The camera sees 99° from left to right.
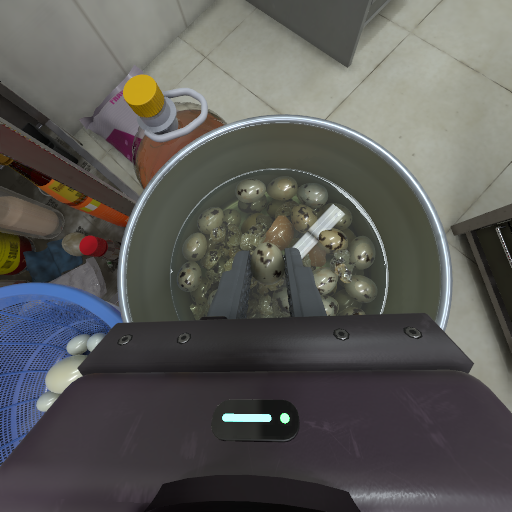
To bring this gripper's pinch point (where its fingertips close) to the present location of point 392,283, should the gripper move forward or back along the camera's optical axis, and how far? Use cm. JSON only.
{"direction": "forward", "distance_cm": 2.9}

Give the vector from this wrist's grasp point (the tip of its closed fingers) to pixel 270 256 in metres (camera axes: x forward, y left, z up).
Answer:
(-0.020, -0.001, 0.003)

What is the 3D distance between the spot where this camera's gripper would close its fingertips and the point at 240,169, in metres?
0.113

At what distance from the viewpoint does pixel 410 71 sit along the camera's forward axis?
2.312 feet

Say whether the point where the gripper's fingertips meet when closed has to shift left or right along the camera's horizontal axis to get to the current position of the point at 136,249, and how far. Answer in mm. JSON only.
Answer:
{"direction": "left", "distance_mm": 108}

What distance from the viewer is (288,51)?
0.762 metres

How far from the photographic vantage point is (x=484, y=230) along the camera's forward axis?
21.13 inches

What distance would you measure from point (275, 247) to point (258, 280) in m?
0.026

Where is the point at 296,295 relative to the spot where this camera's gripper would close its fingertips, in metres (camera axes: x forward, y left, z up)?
(-0.057, -0.011, -0.016)

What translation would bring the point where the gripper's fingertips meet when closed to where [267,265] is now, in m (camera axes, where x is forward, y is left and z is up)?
(-0.020, 0.001, -0.003)

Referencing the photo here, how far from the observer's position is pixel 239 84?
0.761 meters

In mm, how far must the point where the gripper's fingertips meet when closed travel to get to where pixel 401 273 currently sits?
117

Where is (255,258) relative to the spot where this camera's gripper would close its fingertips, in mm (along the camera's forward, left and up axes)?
(-16, 9, 2)

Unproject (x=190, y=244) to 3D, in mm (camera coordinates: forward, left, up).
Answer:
(223, 68, 12)

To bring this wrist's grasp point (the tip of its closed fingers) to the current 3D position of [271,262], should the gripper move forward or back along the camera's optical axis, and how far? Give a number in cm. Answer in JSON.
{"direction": "back", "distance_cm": 2.0}

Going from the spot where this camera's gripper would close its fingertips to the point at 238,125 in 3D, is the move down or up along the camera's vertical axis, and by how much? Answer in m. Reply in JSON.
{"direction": "up", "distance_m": 0.110}

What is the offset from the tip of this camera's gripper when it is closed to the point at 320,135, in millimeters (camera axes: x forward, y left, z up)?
(16, -45, 103)

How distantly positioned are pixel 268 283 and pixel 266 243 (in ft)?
0.092

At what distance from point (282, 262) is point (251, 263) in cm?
2.2

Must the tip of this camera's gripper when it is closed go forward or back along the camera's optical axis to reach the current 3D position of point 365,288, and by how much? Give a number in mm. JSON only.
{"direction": "forward", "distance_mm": 36}
